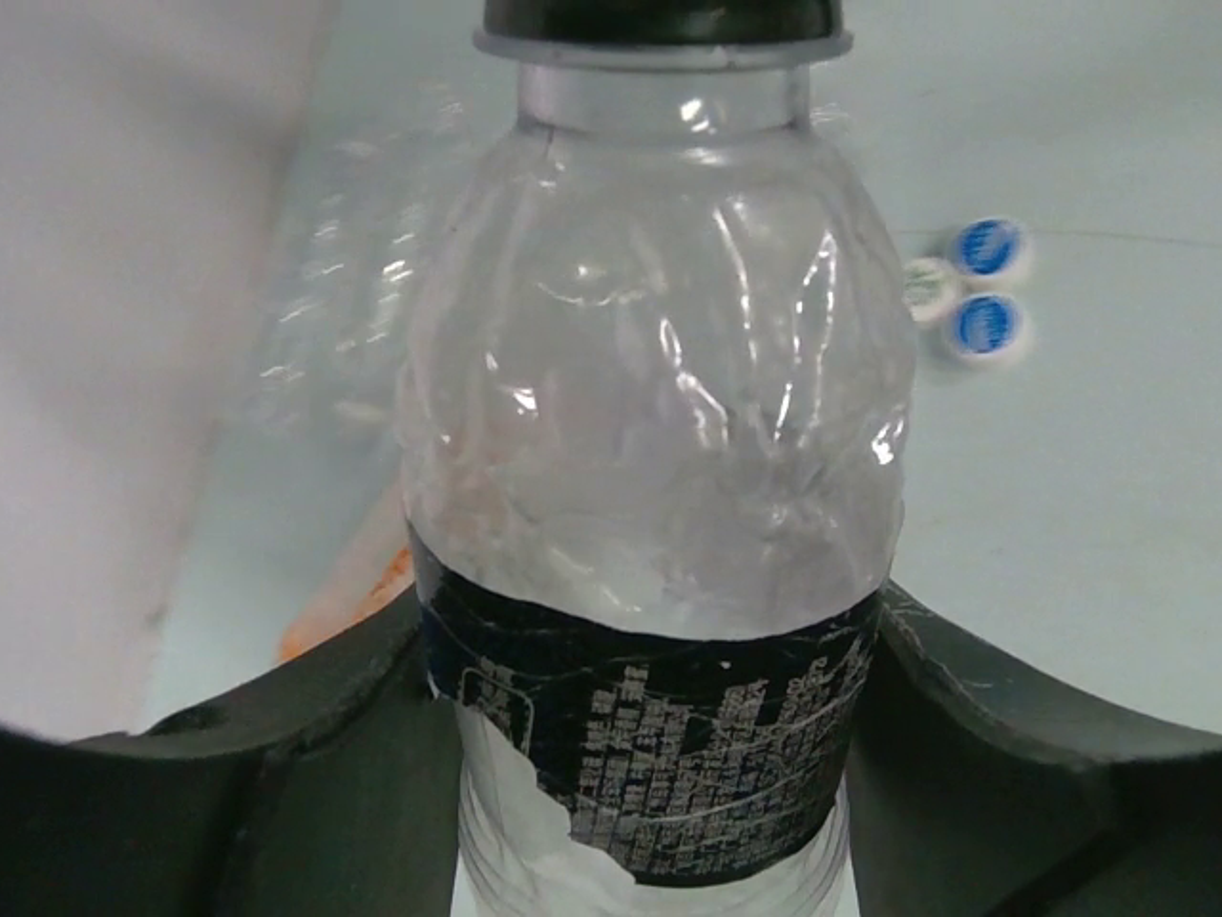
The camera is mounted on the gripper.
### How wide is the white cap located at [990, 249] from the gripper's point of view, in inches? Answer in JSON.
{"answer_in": 1.3}

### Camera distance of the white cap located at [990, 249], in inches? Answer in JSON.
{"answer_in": 13.4}

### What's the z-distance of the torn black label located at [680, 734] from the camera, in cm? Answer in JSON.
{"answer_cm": 8.0}

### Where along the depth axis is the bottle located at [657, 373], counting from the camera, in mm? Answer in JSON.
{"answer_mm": 69}

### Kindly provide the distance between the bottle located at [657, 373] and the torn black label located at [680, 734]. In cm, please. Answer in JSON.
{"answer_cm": 3.6}

